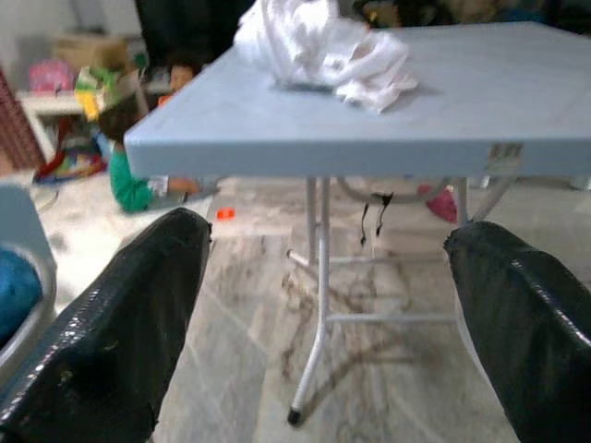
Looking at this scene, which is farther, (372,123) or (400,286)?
(400,286)

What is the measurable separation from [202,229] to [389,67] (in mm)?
406

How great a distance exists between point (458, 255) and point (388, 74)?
0.382 m

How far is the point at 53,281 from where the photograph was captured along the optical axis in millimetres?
449

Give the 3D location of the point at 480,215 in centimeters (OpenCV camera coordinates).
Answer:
(40.5, -1.0, 83.0)

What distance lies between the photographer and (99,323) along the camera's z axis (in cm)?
5.7

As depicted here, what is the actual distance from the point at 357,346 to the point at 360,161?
2.529 feet

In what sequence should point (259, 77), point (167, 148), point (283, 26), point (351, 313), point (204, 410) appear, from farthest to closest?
1. point (351, 313)
2. point (204, 410)
3. point (259, 77)
4. point (283, 26)
5. point (167, 148)

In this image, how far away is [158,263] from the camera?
71mm

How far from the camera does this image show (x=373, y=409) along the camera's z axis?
88.0cm

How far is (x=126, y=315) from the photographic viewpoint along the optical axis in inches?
2.38

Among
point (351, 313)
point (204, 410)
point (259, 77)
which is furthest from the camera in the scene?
point (351, 313)

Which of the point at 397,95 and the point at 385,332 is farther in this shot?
the point at 385,332

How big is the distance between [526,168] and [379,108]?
15.9 centimetres

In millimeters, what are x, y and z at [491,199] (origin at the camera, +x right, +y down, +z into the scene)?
(412, -42, 796)

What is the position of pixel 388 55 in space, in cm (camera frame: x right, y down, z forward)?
(10.4, -18.8, 42.9)

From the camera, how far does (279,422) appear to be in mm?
871

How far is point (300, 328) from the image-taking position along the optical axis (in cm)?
108.0

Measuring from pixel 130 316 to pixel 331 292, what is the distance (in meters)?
1.155

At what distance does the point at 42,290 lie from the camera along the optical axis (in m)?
0.420

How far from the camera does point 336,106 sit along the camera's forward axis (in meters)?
0.424

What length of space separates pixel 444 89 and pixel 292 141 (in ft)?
0.813

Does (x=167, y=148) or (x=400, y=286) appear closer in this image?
(x=167, y=148)
